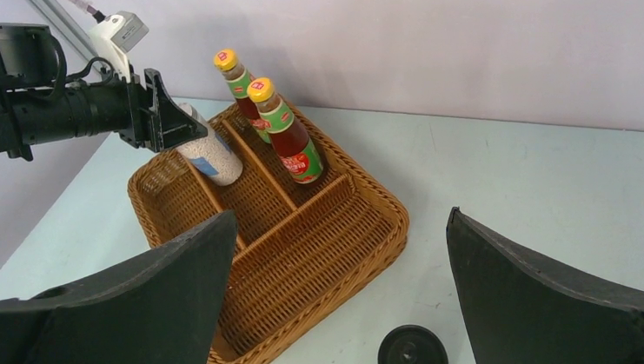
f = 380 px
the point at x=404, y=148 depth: 59.4 cm.
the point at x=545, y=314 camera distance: 7.6 cm.
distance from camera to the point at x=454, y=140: 57.7 cm.
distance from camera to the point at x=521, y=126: 55.6 cm.
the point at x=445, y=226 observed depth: 50.2 cm.
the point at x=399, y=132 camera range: 61.7 cm.
